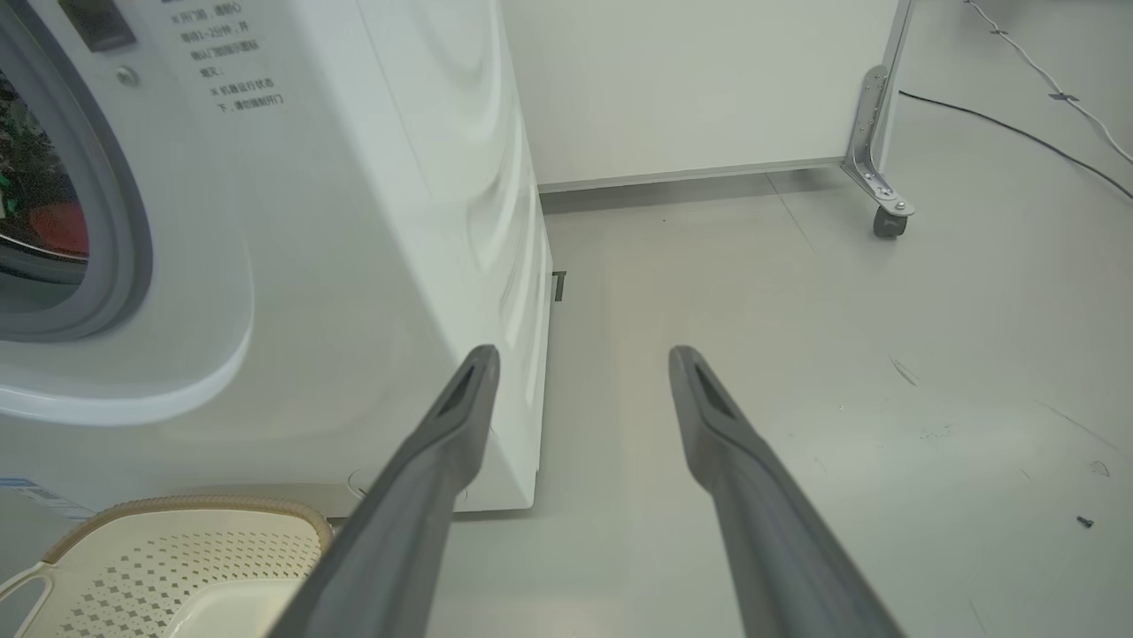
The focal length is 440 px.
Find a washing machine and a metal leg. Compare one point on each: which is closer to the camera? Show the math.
Washing machine: pixel (273, 233), depth ≈ 21.2 cm
Metal leg: pixel (895, 209), depth ≈ 65.8 cm
Compare the depths: 21.2 < 65.8
Closer: washing machine
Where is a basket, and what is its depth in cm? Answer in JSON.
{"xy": [182, 565], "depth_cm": 40.6}
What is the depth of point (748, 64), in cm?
64.5
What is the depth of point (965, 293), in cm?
58.7
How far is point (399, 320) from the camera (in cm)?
25.5
